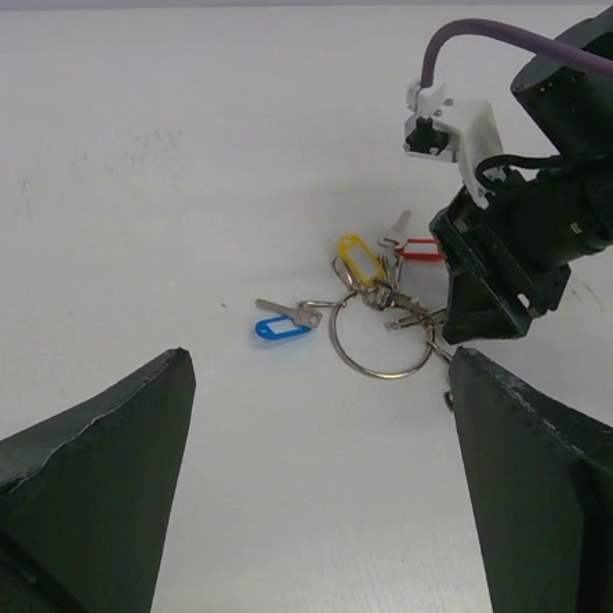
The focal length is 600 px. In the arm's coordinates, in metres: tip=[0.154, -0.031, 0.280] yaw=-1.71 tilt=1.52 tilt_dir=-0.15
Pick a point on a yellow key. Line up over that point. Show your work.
Yellow key: at (362, 264)
Going straight down, the gripper lands at: (273, 581)
Gap right in the image ≈ 0.059 m
Gap up in the image ≈ 0.245 m
Image right, in the arm's axes = (cos(yaw), sin(yaw)) = (cos(-1.71), sin(-1.71)) = (-0.139, -0.990)
Image up, in the arm's axes = (-sin(yaw), cos(yaw)) = (0.990, -0.139)
Move = gap right × image right + gap up × image up = 0.059 × (-0.139, -0.990) + 0.245 × (0.990, -0.139) = (0.234, -0.092) m
New position = tip + move = (0.154, -0.031) + (0.234, -0.092) = (0.388, -0.123) m
Length of the move = √(0.234² + (-0.092)²) = 0.251 m
Lined up to begin with (within 0.02 m)? 0.251 ≥ 0.02, so no
